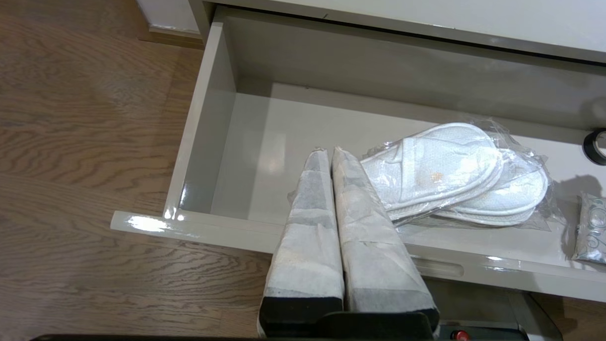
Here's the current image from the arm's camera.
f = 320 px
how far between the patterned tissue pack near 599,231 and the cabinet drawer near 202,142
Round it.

Approximately 63 cm

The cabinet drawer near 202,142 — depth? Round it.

Approximately 44 cm

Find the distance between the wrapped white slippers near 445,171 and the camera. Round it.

Approximately 48 cm

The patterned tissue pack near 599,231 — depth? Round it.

Approximately 51 cm

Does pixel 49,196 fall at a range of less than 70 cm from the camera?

No

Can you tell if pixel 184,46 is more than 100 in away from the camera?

No

